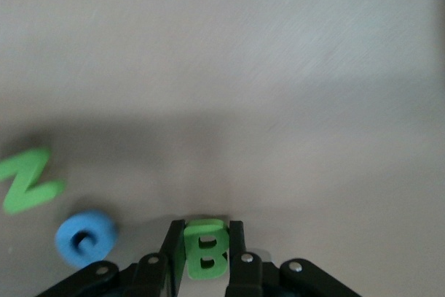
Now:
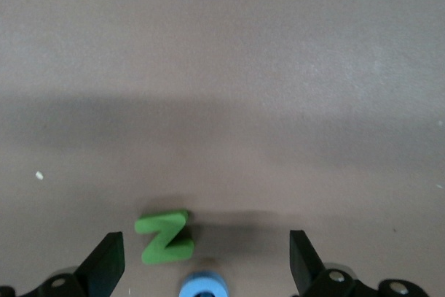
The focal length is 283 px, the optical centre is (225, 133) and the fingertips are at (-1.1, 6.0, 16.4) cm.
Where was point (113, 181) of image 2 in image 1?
out of view
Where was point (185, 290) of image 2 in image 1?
[62, 233]
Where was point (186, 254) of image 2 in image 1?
[50, 193]
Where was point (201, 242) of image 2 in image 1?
[72, 179]
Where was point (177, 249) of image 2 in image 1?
[39, 191]
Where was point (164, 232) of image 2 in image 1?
[21, 175]
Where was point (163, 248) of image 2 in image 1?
[24, 192]
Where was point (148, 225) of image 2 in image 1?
[2, 171]
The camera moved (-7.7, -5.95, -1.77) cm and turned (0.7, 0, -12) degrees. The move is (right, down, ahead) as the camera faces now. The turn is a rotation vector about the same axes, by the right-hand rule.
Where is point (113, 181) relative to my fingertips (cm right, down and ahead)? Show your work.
Match in image 1: out of view, so can't triangulate
Estimated depth ~ 17.4 cm
Right of the camera = (x - centre x) * depth / focal length = (113 - 225) * 17.4 / 283 = -6.9 cm
Down from the camera = (y - centre y) * depth / focal length = (181 - 133) * 17.4 / 283 = 3.0 cm
Offset = (right, down, depth) - fingertips = (-6.9, 3.0, 17.4) - (-1.1, 6.0, 16.4) = (-5.8, -3.0, 1.0) cm
If I closed now, would that point be between the fingertips? no
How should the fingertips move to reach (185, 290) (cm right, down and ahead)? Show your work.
Match in image 1: (62, 233)
Lens distortion: small
Corrected for the turn = (62, 233) rotated by (-0.7, 0, 12) degrees = (44, 201)
Parallax in x = 44 - 185 = -141 px
Pixels from centre = 44 - 225 = -181 px
Depth = (focal length * move right - pixels from centre * move ahead) / parallax = (283 * (-7.7) - (-181) * (-1.77)) / (-141) = (-2179.1 - 320.37) / (-141) = -2499.47 / (-141) = 17.7 cm
Right of the camera = (x - centre x) * depth / focal length = (185 - 225) * 17.7 / 283 = -2.5 cm
Down from the camera = (y - centre y) * depth / focal length = (290 - 133) * 17.7 / 283 = 9.8 cm
Offset = (right, down, depth) - fingertips = (-2.5, 9.8, 17.7) - (-1.1, 6.0, 16.4) = (-1.4, 3.8, 1.3) cm
If I closed now, would that point be between the fingertips? no
